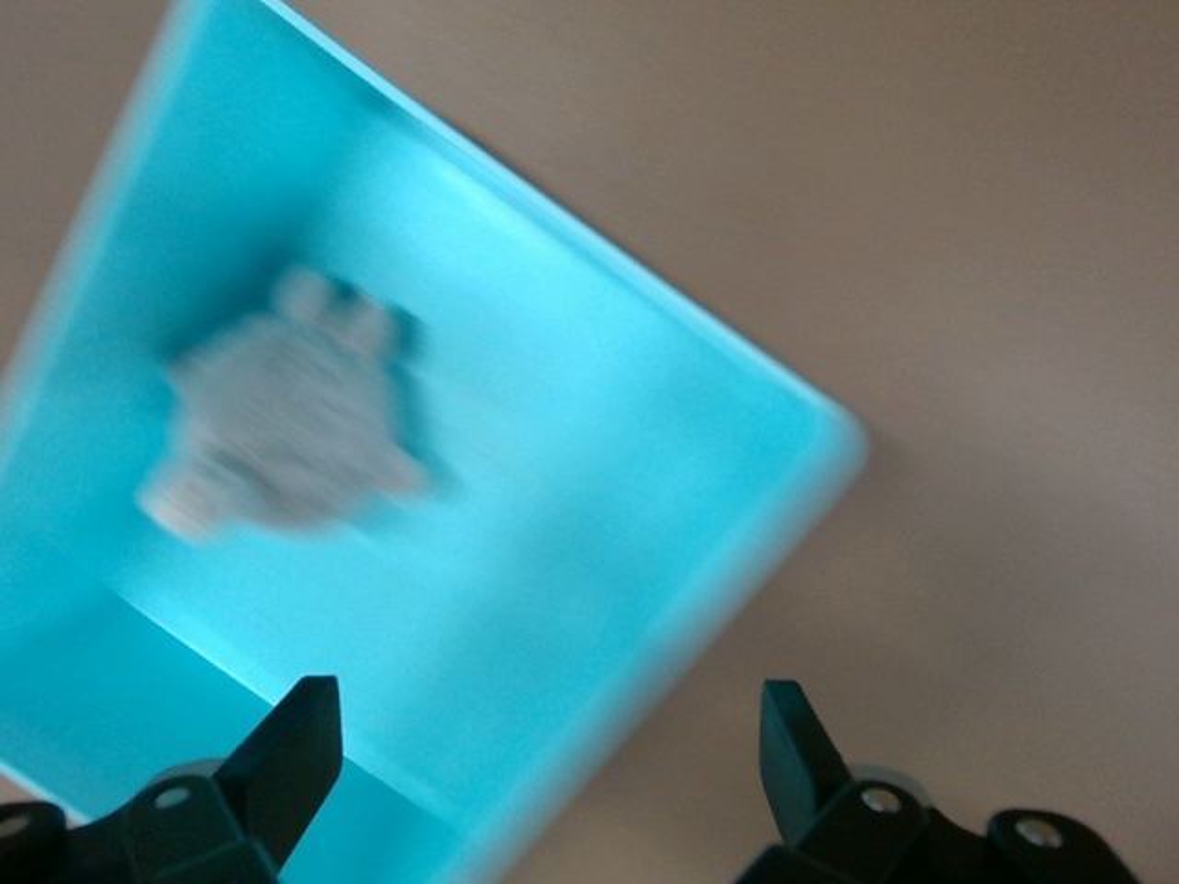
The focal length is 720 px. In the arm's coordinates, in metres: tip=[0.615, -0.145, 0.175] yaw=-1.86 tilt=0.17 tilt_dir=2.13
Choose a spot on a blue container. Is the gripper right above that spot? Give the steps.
Blue container: at (629, 465)
Where the gripper would land: (616, 501)
Gap right in the image ≈ 0.006 m
Gap up in the image ≈ 0.018 m
Image right, in the arm's axes = (cos(yaw), sin(yaw)) = (cos(-1.86), sin(-1.86)) = (-0.285, -0.958)
Image up, in the arm's axes = (-sin(yaw), cos(yaw)) = (0.958, -0.285)
Move = gap right × image right + gap up × image up = 0.006 × (-0.285, -0.958) + 0.018 × (0.958, -0.285) = (0.016, -0.011) m
Target = tip + move = (0.615, -0.145) + (0.016, -0.011) = (0.631, -0.156) m
Distance to move = √(0.016² + (-0.011)²) = 0.019 m
Lined up (within 0.02 m)? 0.019 < 0.02, so yes
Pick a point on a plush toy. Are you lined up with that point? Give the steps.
Plush toy: at (284, 428)
Where the gripper would land: (616, 501)
Gap right in the image ≈ -0.125 m
Gap up in the image ≈ 0.046 m
Image right, in the arm's axes = (cos(yaw), sin(yaw)) = (cos(-1.86), sin(-1.86)) = (-0.285, -0.958)
Image up, in the arm's axes = (-sin(yaw), cos(yaw)) = (0.958, -0.285)
Move = gap right × image right + gap up × image up = -0.125 × (-0.285, -0.958) + 0.046 × (0.958, -0.285) = (0.080, 0.107) m
Target = tip + move = (0.615, -0.145) + (0.080, 0.107) = (0.695, -0.038) m
Distance to move = √(0.080² + 0.107²) = 0.134 m
Lined up (within 0.02 m)? 0.134 ≥ 0.02, so no
